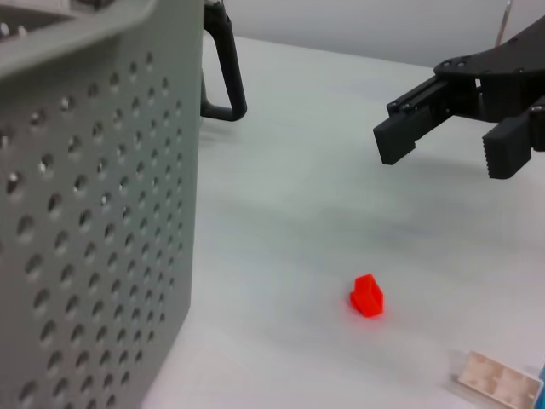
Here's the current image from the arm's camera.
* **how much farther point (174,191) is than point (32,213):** 8 centimetres.
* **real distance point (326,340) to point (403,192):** 17 centimetres.
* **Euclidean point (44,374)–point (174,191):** 8 centimetres.
